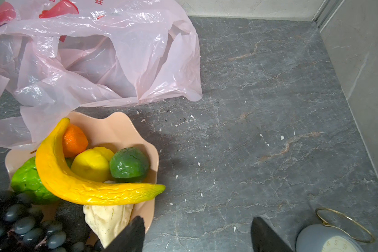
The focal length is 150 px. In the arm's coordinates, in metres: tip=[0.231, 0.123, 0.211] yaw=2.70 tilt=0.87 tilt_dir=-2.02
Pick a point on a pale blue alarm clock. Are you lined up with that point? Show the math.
Pale blue alarm clock: at (336, 249)
Going straight down, the gripper lands at: (195, 212)
Offset right in the picture ≈ 0.211 m
Offset up in the picture ≈ -0.046 m
Picture right, in the arm's axes = (cos(yaw), sin(yaw)) = (cos(2.70), sin(2.70)) = (-0.904, 0.427)
Picture up, in the arm's axes = (-sin(yaw), cos(yaw)) = (-0.427, -0.904)
Move = offset right * picture right + offset up * picture up = 0.211 * (-0.904, 0.427) + (-0.046) * (-0.427, -0.904) = (-0.171, 0.132) m
New position = tip + move = (0.231, 0.123) + (-0.171, 0.132) = (0.060, 0.255) m
Length of the move = sqrt((-0.171)^2 + 0.132^2) = 0.216 m
Lined up (within 0.02 m)? 0.216 >= 0.02, so no
